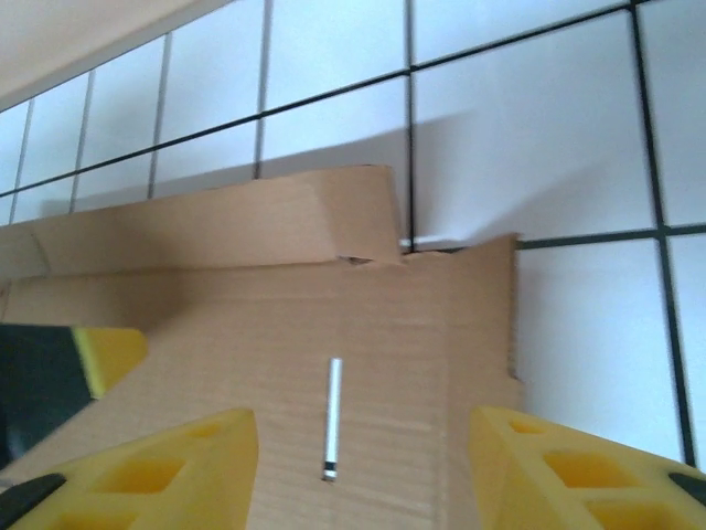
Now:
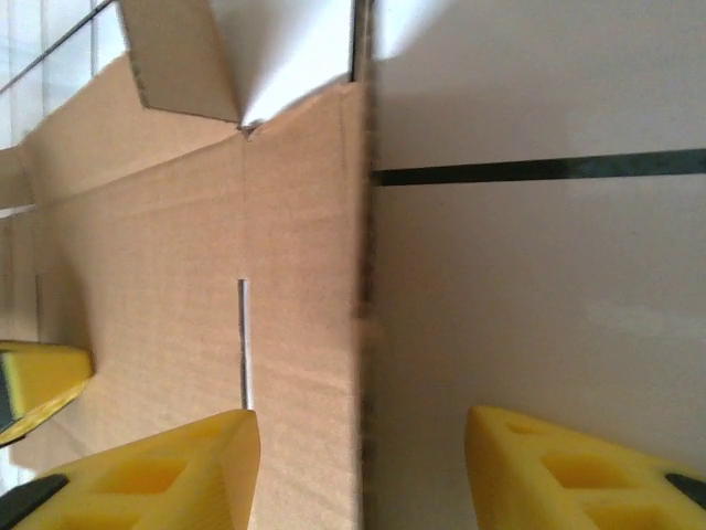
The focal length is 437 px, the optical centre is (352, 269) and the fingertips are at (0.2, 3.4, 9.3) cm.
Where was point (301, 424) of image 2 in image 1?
[387, 458]
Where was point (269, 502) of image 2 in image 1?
[350, 521]
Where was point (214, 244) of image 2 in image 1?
[307, 332]
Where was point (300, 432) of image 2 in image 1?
[386, 464]
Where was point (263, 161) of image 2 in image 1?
[363, 283]
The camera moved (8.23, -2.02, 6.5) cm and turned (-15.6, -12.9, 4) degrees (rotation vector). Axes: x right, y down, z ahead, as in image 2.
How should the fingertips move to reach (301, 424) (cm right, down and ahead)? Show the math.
Same point in image 1: (387, 458)
Lens distortion: small
Corrected for the turn = (387, 458) rotated by (15.6, 12.9, -4) degrees = (492, 328)
Parallax in x = 492 - 301 = 191 px
Pixels from centre = 492 - 352 = 140 px
Depth = (focal length * move right - pixels from centre * move ahead) / parallax = (437 * 8.23 - 140 * 6.5) / 191 = (3596.51 - 910) / 191 = 2686.51 / 191 = 14.1 cm
Right of the camera = (x - centre x) * depth / focal length = (301 - 352) * 14.1 / 437 = -1.6 cm
Down from the camera = (y - centre y) * depth / focal length = (424 - 269) * 14.1 / 437 = 5.0 cm
Offset = (right, down, depth) - fingertips = (-1.6, 5.0, 14.1) - (0.2, 3.4, 9.3) = (-1.8, 1.6, 4.8) cm
Would the fingertips close on that exact spot? no
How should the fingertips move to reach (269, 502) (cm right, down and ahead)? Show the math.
Same point in image 1: (350, 521)
Lens distortion: small
Corrected for the turn = (350, 521) rotated by (15.6, 12.9, -4) degrees = (458, 381)
Parallax in x = 458 - 269 = 189 px
Pixels from centre = 458 - 352 = 106 px
Depth = (focal length * move right - pixels from centre * move ahead) / parallax = (437 * 8.23 - 106 * 6.5) / 189 = (3596.51 - 689) / 189 = 2907.51 / 189 = 15.4 cm
Right of the camera = (x - centre x) * depth / focal length = (269 - 352) * 15.4 / 437 = -2.9 cm
Down from the camera = (y - centre y) * depth / focal length = (502 - 269) * 15.4 / 437 = 8.2 cm
Offset = (right, down, depth) - fingertips = (-2.9, 8.2, 15.4) - (0.2, 3.4, 9.3) = (-3.1, 4.8, 6.1) cm
Would the fingertips close on that exact spot? no
